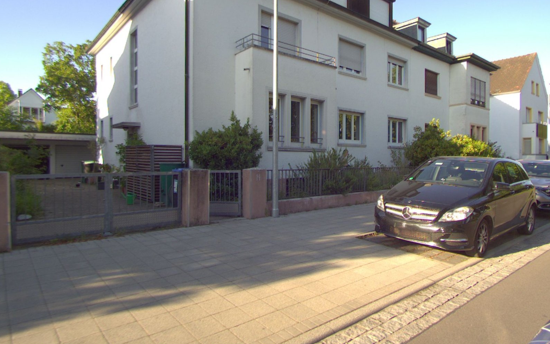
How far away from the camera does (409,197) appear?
5.70 metres

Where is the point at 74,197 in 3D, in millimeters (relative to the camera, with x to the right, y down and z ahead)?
(-6397, 777, 11010)

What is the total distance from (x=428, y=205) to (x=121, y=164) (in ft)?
36.1

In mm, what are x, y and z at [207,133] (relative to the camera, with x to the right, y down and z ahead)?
(-1879, -1039, 9506)

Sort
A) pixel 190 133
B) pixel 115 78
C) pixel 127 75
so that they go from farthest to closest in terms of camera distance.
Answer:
pixel 115 78 > pixel 127 75 > pixel 190 133

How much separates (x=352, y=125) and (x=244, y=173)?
8.67 metres

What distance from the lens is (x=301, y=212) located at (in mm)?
8740

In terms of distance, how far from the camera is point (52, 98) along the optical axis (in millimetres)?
30008

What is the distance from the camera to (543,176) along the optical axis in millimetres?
9451

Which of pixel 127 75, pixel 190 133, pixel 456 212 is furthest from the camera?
pixel 127 75

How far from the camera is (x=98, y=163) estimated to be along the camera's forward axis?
739 inches

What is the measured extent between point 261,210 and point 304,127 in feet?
15.4

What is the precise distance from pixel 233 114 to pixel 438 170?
21.2 ft

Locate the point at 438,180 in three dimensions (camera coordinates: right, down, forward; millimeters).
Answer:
(3000, 154, 6285)

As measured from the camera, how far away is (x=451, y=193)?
5572 mm

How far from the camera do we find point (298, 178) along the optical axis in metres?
10.2

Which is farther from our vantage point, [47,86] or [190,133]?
[47,86]

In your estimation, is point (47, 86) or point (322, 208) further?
point (47, 86)

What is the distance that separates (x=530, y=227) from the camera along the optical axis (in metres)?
7.14

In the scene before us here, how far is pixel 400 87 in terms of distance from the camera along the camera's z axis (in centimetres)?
1754

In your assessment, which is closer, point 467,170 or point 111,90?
point 467,170

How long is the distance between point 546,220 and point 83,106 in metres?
35.9

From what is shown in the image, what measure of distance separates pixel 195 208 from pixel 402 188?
4.09 meters
